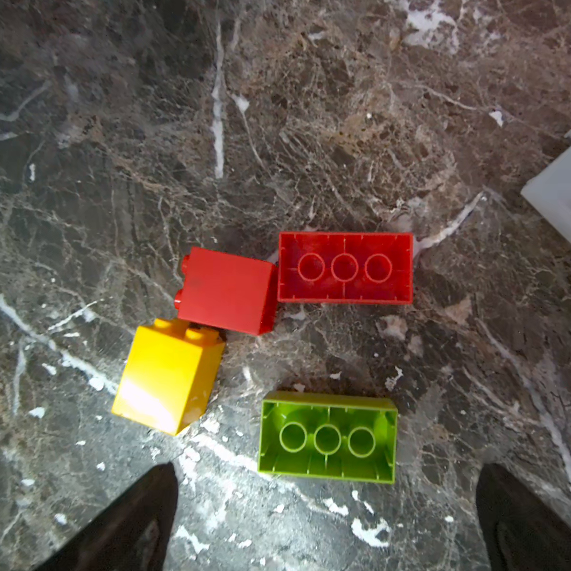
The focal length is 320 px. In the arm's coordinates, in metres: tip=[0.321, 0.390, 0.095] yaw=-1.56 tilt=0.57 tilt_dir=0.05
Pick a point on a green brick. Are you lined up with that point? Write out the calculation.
Green brick: at (326, 435)
Where the gripper would land: (328, 424)
Offset right in the image ≈ -0.001 m
Offset up in the image ≈ -0.006 m
Image right, in the arm's axes = (cos(yaw), sin(yaw)) = (cos(-1.56), sin(-1.56)) = (0.011, -1.000)
Image up, in the arm's axes = (-sin(yaw), cos(yaw)) = (1.000, 0.011)
Move = offset right * image right + offset up * image up = -0.001 * (0.011, -1.000) + (-0.006) * (1.000, 0.011) = (-0.006, 0.001) m
Goal = tip + move = (0.321, 0.390) + (-0.006, 0.001) = (0.315, 0.391) m
Distance to move = sqrt((-0.006)^2 + 0.001^2) = 0.006 m
Lined up (within 0.02 m)? 0.006 < 0.02, so yes
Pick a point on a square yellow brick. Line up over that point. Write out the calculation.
Square yellow brick: at (176, 353)
Where the gripper would land: (328, 424)
Offset right in the image ≈ -0.068 m
Offset up in the image ≈ 0.032 m
Image right, in the arm's axes = (cos(yaw), sin(yaw)) = (cos(-1.56), sin(-1.56)) = (0.011, -1.000)
Image up, in the arm's axes = (-sin(yaw), cos(yaw)) = (1.000, 0.011)
Move = offset right * image right + offset up * image up = -0.068 * (0.011, -1.000) + 0.032 * (1.000, 0.011) = (0.031, 0.068) m
Goal = tip + move = (0.321, 0.390) + (0.031, 0.068) = (0.352, 0.458) m
Distance to move = sqrt(0.031^2 + 0.068^2) = 0.075 m
Lined up to begin with (within 0.02 m)? 0.075 >= 0.02, so no
